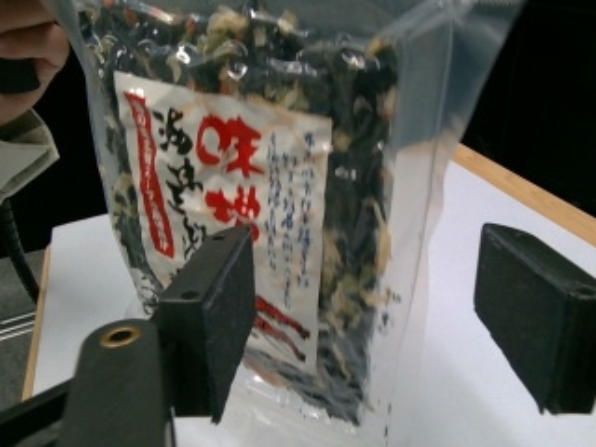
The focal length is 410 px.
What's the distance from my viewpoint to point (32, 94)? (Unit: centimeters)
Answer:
The z-distance from the camera to point (32, 94) is 27.7 cm.
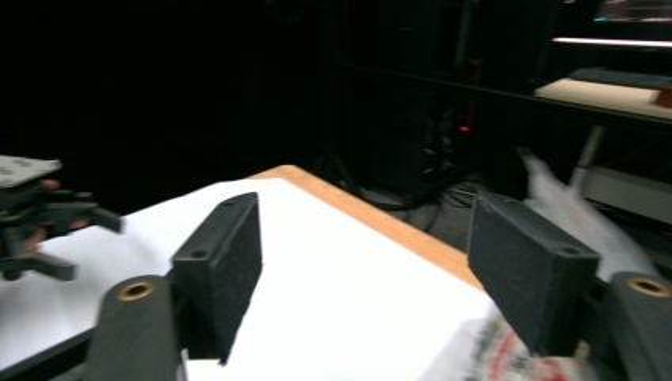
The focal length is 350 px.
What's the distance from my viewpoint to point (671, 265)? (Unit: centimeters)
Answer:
The z-distance from the camera to point (671, 265) is 140.3 cm.
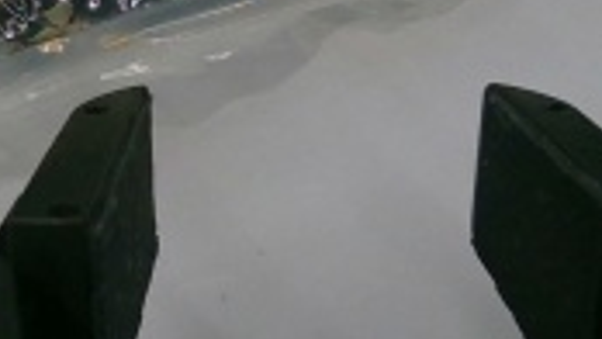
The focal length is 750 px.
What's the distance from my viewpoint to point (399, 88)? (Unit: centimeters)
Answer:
The z-distance from the camera to point (399, 88) is 20.0 cm.
